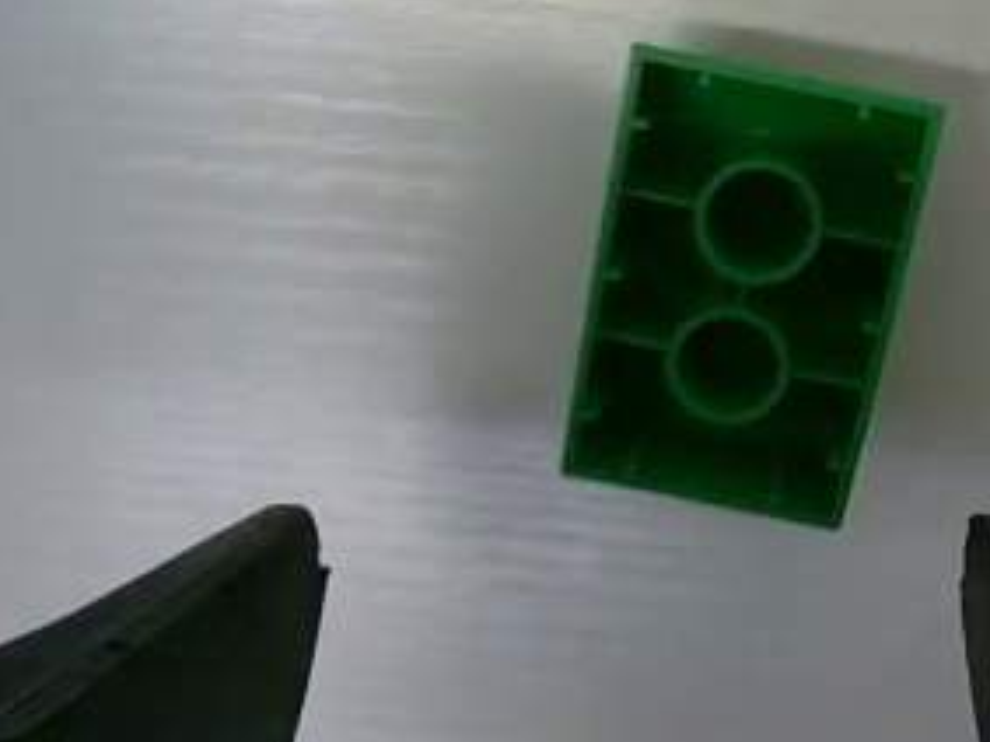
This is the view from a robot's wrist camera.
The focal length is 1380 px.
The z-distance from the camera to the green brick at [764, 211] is 0.145 metres.
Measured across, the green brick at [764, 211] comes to 0.031 metres.
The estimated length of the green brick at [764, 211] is 0.046 metres.
